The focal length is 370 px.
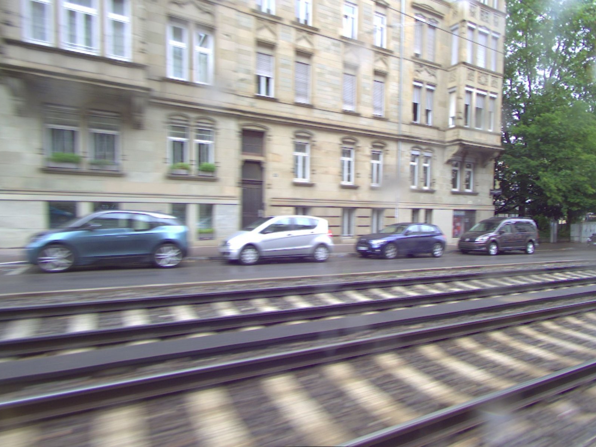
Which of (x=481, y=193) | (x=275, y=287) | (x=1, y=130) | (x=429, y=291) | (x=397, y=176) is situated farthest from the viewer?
(x=481, y=193)

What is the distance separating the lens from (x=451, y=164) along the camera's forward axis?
22423 millimetres

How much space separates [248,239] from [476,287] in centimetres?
675

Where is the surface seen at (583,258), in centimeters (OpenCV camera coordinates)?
(1103, 131, 1347)

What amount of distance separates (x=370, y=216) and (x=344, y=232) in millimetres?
2133

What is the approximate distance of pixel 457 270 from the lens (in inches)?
385

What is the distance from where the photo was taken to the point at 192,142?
15204mm

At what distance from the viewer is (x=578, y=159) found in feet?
67.3

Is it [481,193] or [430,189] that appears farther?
[481,193]

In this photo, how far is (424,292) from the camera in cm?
768

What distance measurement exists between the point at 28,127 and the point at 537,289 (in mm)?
15555

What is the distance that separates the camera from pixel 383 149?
19827 mm

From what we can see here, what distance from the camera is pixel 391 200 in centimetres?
2007

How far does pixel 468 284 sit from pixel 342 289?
3.33 m

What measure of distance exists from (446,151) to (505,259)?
30.6 feet

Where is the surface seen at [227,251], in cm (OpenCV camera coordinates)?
(-220, 86, 1177)

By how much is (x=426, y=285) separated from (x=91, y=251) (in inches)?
329

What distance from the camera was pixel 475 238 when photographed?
1701cm

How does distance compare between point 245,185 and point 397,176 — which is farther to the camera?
point 397,176

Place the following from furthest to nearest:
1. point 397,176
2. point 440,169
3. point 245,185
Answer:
point 440,169, point 397,176, point 245,185

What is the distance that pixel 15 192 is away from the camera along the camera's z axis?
41.7 feet

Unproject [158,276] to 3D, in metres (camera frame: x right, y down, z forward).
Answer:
(-3.12, 1.16, 8.47)

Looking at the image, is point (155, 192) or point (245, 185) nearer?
point (155, 192)
